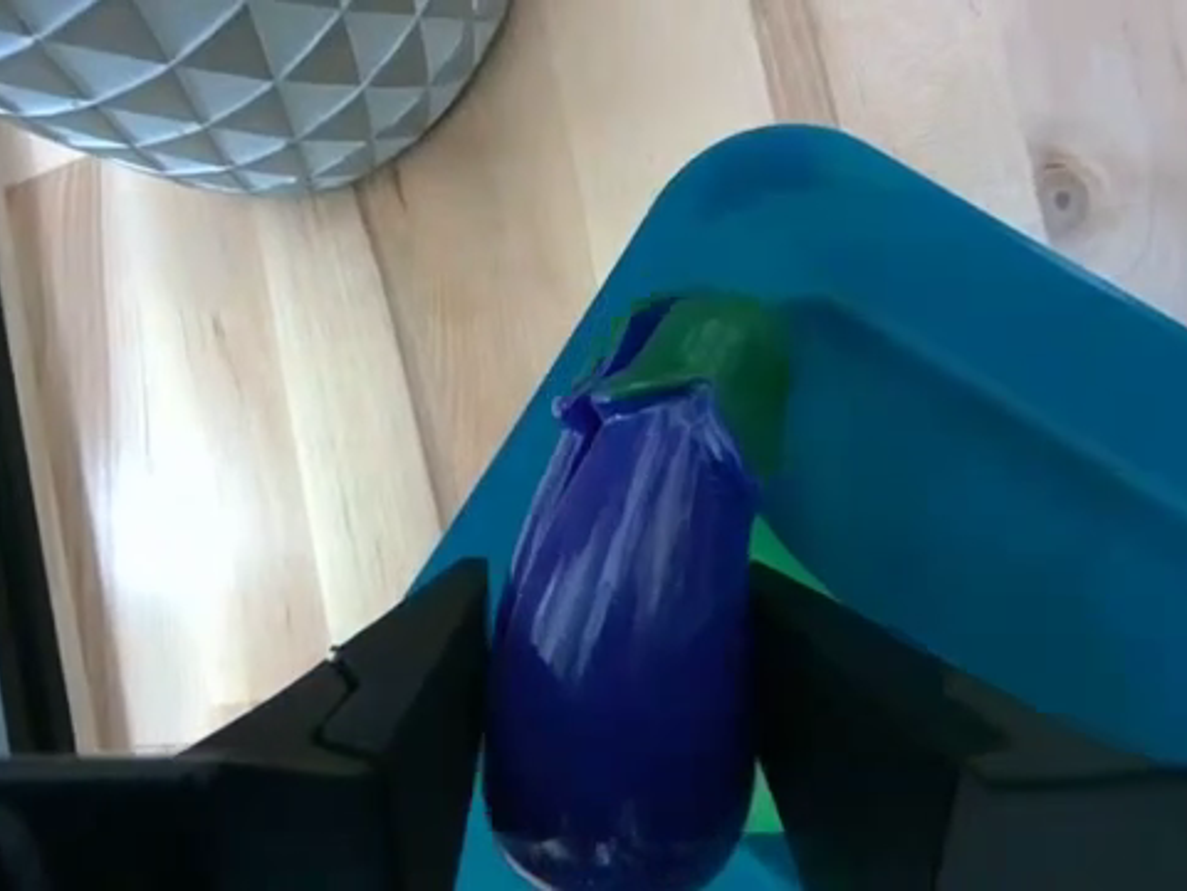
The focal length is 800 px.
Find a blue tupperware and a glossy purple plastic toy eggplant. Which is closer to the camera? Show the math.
Blue tupperware: at (1044, 493), depth ≈ 14.9 cm
Glossy purple plastic toy eggplant: at (616, 778), depth ≈ 7.8 cm
Compare the depths: 7.8 < 14.9
Closer to the camera: glossy purple plastic toy eggplant
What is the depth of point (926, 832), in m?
0.060
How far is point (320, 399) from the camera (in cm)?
20.8
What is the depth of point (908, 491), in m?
0.156
